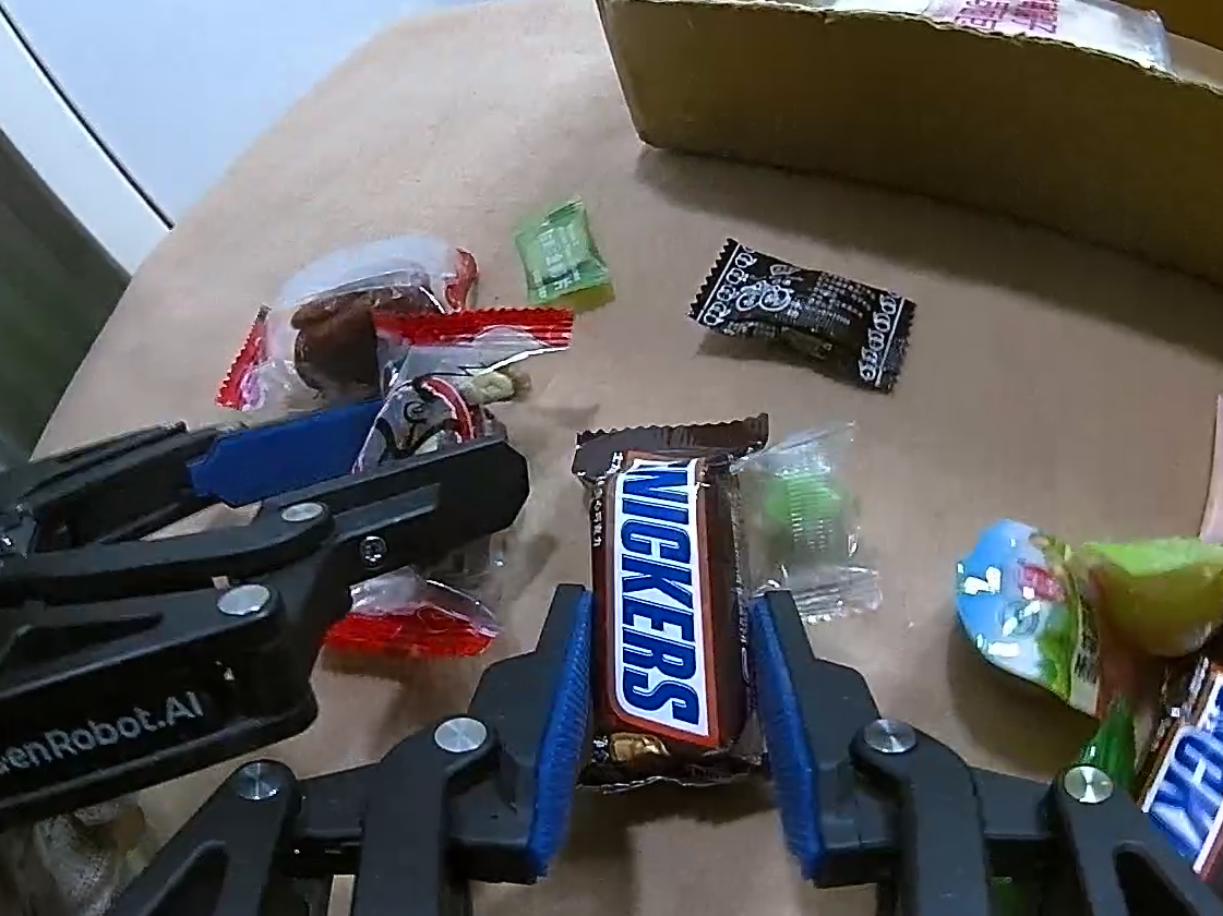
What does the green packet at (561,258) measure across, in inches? 0.9 in
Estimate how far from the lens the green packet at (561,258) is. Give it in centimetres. 19.1 cm
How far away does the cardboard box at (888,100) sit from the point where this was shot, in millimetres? 147 mm
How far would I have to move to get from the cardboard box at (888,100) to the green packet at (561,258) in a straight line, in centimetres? 10.2 cm
